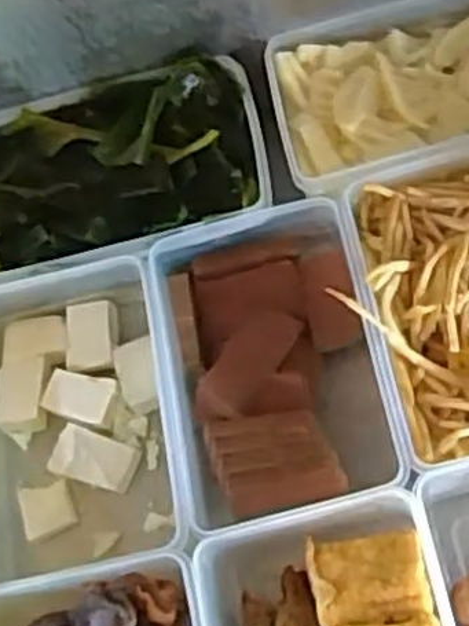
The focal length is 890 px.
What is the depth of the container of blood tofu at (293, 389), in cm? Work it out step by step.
Opposite edges: (236, 216), (310, 503)
Physical span ≈ 17.6 cm
Apparent span = √((310 - 236)² + (503 - 216)²) = 296 px
Depth = focal length · physical span / apparent span = 890 · 17.6 / 296 = 52.9 cm
